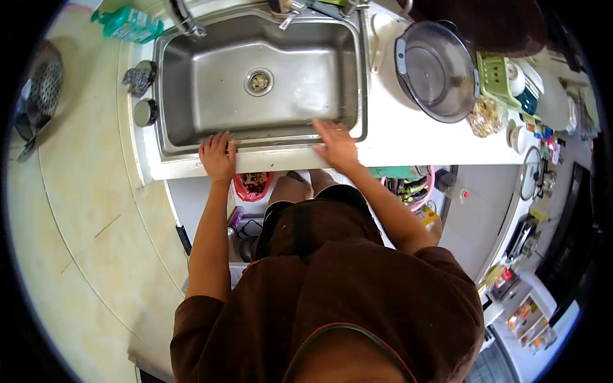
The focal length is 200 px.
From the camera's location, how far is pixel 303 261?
267 mm

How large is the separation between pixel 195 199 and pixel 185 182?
69mm

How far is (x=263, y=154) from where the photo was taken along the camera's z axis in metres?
0.506

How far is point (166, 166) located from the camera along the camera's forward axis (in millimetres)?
499

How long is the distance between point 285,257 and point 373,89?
1.457 feet

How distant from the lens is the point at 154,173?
49.2cm

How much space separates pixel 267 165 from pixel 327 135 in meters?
0.176

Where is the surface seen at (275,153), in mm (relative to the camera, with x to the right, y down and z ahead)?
(-83, -73, 507)

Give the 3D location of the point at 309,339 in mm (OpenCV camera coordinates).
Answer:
(2, 154, 144)

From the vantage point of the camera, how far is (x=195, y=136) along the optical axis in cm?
64.1

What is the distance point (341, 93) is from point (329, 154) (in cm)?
27.4

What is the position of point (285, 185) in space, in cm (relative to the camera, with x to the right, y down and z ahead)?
(-9.2, 1.7, 83.2)

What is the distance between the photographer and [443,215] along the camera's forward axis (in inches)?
60.98

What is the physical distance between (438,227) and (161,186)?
184.7cm

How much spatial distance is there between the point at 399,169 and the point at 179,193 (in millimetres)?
911

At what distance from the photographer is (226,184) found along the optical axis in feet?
1.521

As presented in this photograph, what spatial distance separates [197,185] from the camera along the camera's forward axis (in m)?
0.598

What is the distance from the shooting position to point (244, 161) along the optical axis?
0.512m
